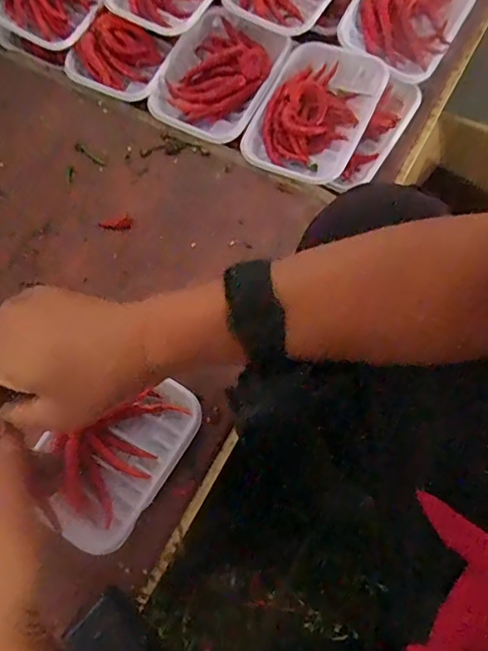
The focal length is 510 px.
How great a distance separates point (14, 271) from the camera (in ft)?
1.44

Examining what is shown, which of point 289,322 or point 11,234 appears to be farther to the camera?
point 11,234

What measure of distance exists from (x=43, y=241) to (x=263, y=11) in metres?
0.29

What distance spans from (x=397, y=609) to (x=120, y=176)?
414 mm

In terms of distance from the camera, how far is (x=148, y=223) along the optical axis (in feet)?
1.49

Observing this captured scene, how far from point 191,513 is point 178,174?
0.958 ft

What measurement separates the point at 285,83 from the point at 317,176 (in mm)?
88

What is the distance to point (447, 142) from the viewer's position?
641mm

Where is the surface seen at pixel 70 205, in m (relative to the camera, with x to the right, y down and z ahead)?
(-0.153, -0.103, 0.463)

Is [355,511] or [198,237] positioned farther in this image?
[198,237]

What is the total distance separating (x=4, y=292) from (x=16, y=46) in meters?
0.25

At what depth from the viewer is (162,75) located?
1.631ft

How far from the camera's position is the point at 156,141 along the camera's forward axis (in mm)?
480

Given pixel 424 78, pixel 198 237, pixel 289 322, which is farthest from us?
pixel 424 78

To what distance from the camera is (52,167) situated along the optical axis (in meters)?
0.48

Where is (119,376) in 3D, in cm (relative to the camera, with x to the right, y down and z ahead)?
(-6.9, 3.0, 28.2)

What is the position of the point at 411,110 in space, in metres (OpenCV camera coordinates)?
(0.157, -0.198, 0.502)

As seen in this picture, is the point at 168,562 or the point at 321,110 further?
the point at 321,110

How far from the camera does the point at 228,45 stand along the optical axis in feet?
1.67

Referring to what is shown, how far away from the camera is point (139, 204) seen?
45.9cm

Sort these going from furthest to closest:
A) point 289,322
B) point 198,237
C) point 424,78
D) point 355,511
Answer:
point 424,78 > point 198,237 > point 355,511 > point 289,322

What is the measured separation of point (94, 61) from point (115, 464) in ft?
1.23

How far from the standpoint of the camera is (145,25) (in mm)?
498
